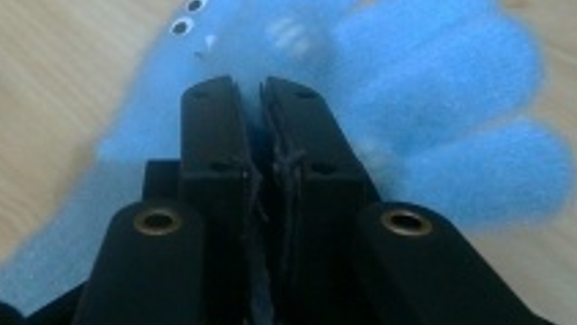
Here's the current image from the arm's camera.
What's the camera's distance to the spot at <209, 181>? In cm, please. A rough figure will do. 8 cm
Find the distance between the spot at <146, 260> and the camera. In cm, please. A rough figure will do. 7 cm
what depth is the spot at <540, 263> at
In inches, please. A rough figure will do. 8 in
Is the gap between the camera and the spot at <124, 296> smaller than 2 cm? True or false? False
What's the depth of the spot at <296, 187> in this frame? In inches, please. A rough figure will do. 3 in
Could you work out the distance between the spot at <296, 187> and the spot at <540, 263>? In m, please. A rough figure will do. 0.16 m
